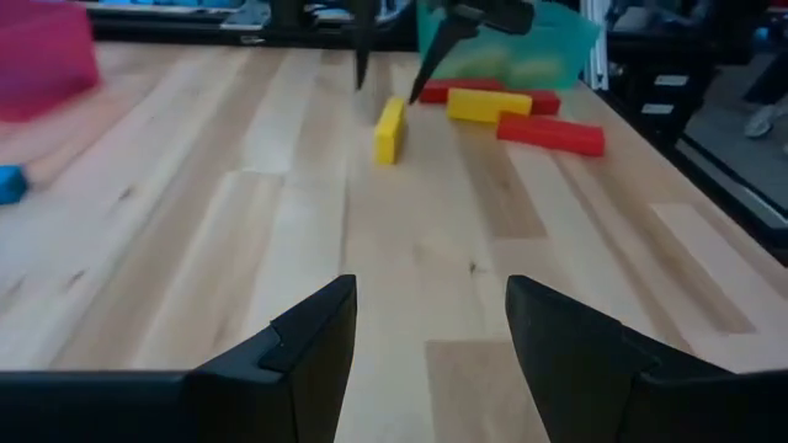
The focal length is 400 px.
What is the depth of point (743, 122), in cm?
227.6
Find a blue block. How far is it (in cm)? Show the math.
Location: (15, 185)
Edges: (14, 166), (14, 203)
Apparent size = 203 − 166 = 37 px
Real size ≈ 2.4 cm
Depth = focal length × real size / apparent size = 400 × 2.4 / 37 = 25.9 cm
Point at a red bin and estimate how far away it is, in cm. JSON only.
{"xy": [47, 55], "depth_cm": 33.8}
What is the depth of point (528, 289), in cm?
9.4
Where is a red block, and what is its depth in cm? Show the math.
Location: (539, 131)
Edges: (499, 124), (603, 143)
Apparent size = √((603 − 499)² + (143 − 124)²) = 106 px
Real size ≈ 8.7 cm
Depth = focal length × real size / apparent size = 400 × 8.7 / 106 = 32.8 cm
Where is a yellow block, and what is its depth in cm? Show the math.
Location: (474, 105)
Edges: (447, 103), (529, 110)
Apparent size = √((529 − 447)² + (110 − 103)²) = 82 px
Real size ≈ 7.5 cm
Depth = focal length × real size / apparent size = 400 × 7.5 / 82 = 36.6 cm
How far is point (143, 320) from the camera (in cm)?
19.2
